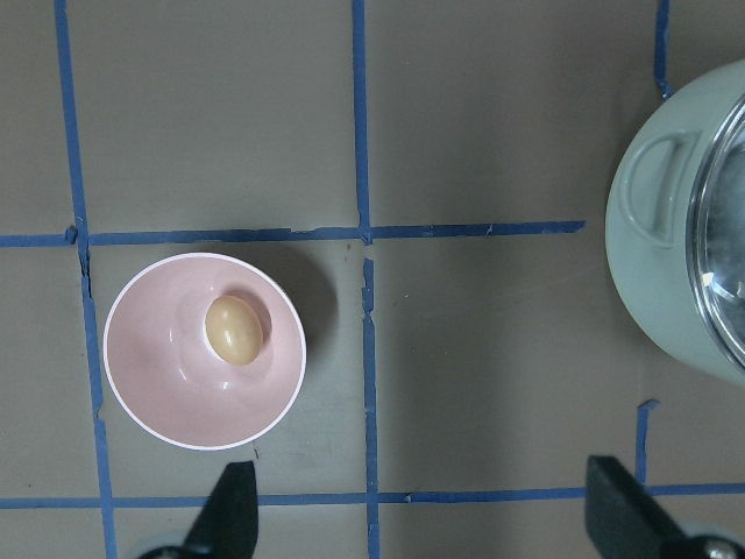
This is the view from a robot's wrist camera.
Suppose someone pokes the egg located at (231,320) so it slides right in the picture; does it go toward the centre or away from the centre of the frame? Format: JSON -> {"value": "toward the centre"}
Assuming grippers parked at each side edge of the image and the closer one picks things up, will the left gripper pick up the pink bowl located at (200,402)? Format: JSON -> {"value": "yes"}
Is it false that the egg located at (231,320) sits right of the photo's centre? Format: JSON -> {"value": "yes"}
